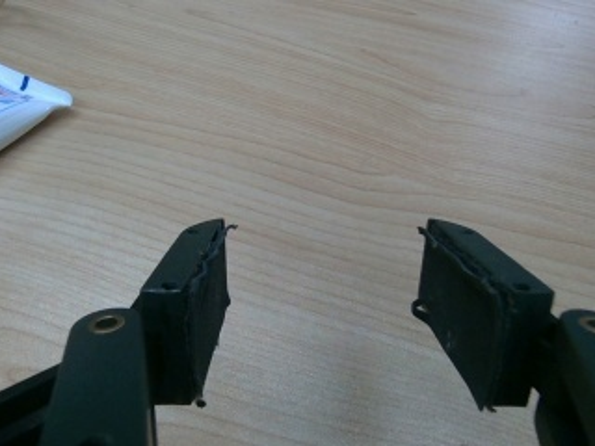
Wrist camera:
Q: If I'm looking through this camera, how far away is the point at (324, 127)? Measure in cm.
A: 20.4
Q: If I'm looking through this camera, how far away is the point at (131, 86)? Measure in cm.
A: 21.2
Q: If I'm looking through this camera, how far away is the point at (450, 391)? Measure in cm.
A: 13.5
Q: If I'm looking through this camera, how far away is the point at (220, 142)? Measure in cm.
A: 19.3
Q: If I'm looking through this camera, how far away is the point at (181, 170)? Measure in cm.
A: 18.2
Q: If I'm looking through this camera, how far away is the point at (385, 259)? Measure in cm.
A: 16.3
